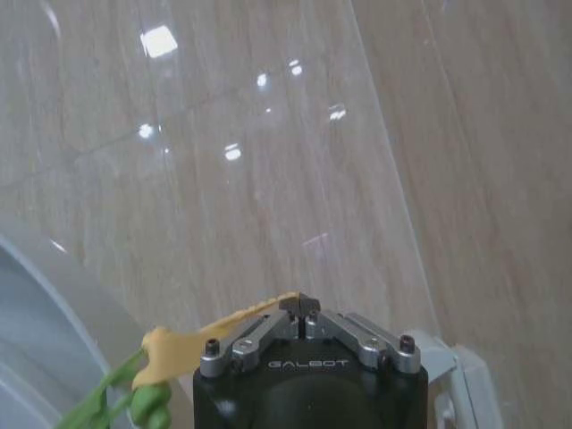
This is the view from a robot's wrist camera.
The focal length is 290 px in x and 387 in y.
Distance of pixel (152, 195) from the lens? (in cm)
Pixel (152, 195) sits about 69.0 centimeters away.
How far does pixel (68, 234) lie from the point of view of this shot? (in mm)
693 millimeters or so.
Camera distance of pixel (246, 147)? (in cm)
Its depth is about 68.7 centimeters.
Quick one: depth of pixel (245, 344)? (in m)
About 0.136 meters from the camera.
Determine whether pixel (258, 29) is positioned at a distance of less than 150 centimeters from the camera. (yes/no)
Yes
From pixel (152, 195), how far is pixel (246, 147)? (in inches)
approx 9.4 inches
